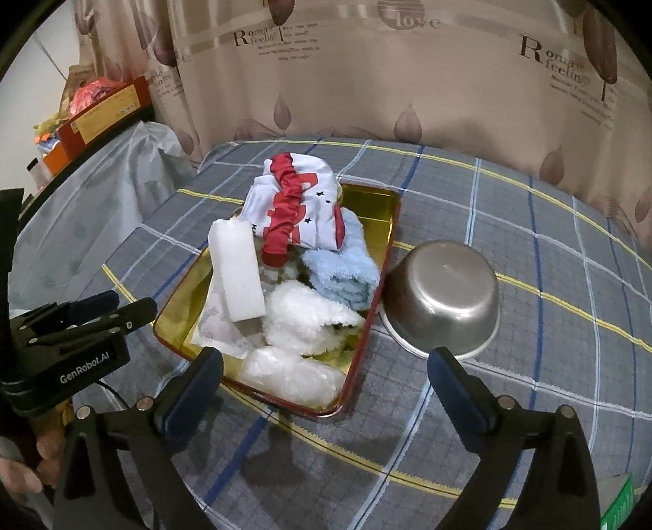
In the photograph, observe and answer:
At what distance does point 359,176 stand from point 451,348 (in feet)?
0.955

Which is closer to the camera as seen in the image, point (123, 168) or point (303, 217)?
point (303, 217)

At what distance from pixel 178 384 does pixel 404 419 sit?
0.163 metres

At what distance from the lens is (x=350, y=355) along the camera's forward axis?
0.201 m

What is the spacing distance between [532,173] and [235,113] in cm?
67.5

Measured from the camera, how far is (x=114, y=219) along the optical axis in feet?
2.039

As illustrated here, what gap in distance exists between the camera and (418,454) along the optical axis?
14.0 cm

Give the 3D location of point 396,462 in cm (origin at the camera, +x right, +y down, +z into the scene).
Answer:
(5.2, 14.4, 13.9)

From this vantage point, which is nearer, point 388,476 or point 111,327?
point 111,327

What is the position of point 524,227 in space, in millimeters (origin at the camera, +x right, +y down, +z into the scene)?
(282, -57, 278)

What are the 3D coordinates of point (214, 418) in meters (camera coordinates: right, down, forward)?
(-0.096, 0.131, 0.174)

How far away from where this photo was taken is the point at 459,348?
0.185 metres

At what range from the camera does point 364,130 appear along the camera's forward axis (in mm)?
450

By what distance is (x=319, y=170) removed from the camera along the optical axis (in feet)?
0.768

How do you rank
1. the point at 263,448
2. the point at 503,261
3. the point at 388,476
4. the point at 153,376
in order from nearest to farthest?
the point at 388,476 < the point at 263,448 < the point at 153,376 < the point at 503,261

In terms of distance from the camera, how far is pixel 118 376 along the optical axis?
0.198m

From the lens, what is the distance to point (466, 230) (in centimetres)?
28.6

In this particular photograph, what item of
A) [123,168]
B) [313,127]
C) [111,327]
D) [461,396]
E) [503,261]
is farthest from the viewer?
[123,168]

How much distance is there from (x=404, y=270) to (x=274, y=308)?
11.3 centimetres

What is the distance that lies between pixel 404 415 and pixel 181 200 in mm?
490

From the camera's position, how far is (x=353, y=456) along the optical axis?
0.148 m

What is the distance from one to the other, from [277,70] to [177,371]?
0.561 metres

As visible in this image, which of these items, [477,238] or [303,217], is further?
[477,238]
